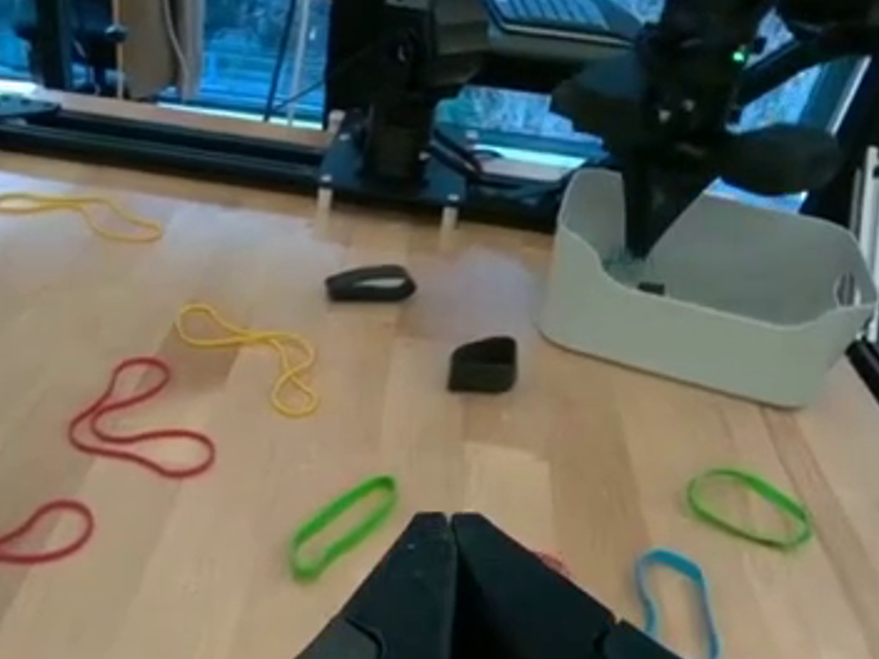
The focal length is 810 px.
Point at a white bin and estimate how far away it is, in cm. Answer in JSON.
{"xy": [695, 330], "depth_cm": 50.0}
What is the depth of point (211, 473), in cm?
41.1
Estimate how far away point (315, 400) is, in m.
0.469
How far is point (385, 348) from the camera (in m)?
0.522
